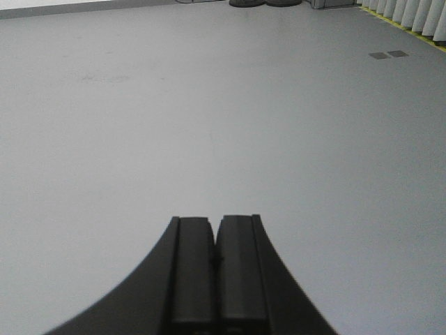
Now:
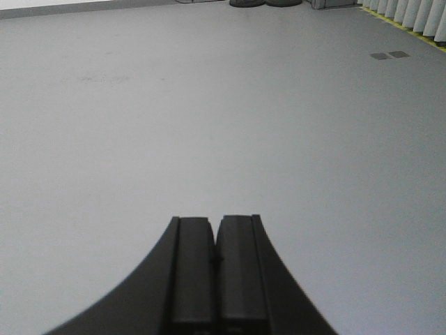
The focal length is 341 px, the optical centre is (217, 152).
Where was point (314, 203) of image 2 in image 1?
[313, 201]
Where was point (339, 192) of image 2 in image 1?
[338, 190]
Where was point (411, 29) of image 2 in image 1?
[410, 29]
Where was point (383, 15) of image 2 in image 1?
[382, 14]
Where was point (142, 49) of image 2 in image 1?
[142, 49]
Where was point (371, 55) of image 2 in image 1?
[370, 54]
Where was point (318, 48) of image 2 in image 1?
[318, 48]
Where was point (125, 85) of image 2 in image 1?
[125, 85]
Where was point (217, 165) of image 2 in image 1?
[217, 164]
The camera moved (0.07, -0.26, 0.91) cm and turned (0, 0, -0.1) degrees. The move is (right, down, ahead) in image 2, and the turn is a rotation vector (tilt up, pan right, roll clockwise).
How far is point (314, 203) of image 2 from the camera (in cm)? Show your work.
Same point in image 1: (313, 201)
Lens distortion: small
With the camera's turn undone = (313, 201) rotated by (0, 0, 0.1) degrees = (313, 201)
Shift in y = 201 - 203 = -2 px, too small to triangulate
Estimated depth ≈ 125.7 cm
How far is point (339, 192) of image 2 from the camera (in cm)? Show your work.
Same point in image 1: (338, 190)
Lens distortion: small
With the camera's turn undone = (338, 190) rotated by (0, 0, 0.1) degrees = (338, 190)
Shift in y = 190 - 192 = -2 px, too small to triangulate
Estimated depth ≈ 129.6 cm
